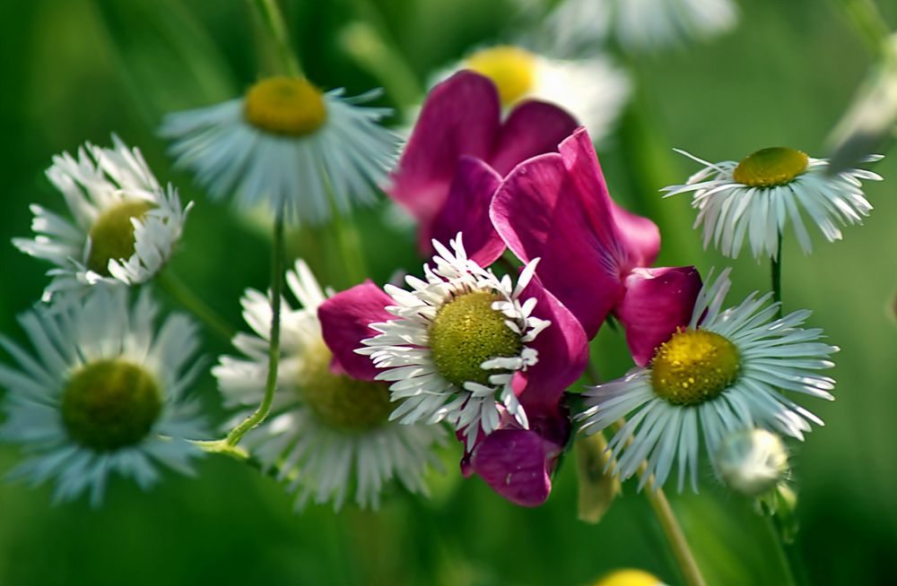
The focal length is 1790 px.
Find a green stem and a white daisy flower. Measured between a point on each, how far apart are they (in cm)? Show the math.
Green stem: at (273, 337), depth ≈ 12.4 cm
White daisy flower: at (713, 384), depth ≈ 11.9 cm
Offset in the image plane ≈ 3.0 cm
Depth offset = 12.4 − 11.9 = 0.5 cm
Straight-line distance = √(offset in the image plane² + depth offset²) = √(3.0² + 0.5²) = 3.0 cm
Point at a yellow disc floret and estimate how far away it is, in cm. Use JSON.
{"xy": [110, 405], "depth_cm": 14.4}
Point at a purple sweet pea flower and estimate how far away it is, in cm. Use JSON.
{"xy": [534, 388], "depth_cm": 12.0}
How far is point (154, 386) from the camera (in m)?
0.15
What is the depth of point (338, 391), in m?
0.14
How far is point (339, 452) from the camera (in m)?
0.14
